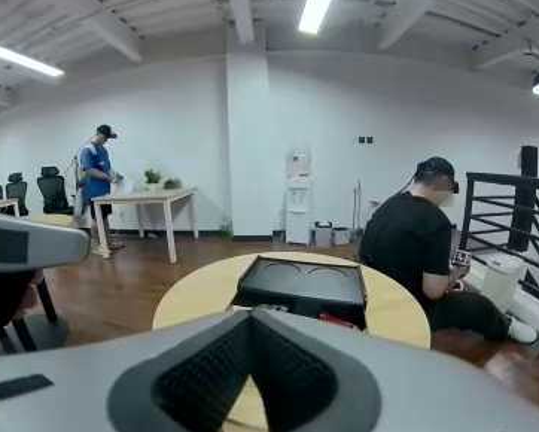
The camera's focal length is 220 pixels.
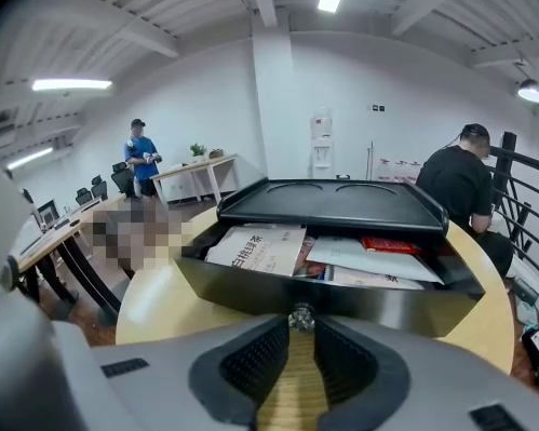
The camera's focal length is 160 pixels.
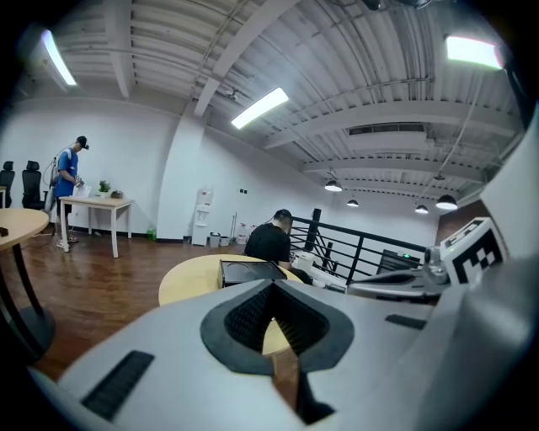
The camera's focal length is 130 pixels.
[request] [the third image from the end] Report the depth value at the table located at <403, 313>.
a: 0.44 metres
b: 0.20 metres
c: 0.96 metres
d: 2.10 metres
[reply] a: 0.44 metres
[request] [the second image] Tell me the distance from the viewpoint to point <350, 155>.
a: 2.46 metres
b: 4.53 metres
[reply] a: 2.46 metres
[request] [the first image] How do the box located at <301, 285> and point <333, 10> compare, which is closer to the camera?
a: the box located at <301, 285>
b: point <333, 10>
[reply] a: the box located at <301, 285>
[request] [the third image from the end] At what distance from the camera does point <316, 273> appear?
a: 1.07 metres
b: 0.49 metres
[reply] b: 0.49 metres
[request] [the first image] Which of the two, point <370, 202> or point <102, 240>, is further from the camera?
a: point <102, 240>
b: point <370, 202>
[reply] b: point <370, 202>
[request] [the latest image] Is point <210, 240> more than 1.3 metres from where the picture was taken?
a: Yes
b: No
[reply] a: Yes
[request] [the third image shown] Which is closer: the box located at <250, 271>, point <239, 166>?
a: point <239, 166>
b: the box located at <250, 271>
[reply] b: the box located at <250, 271>
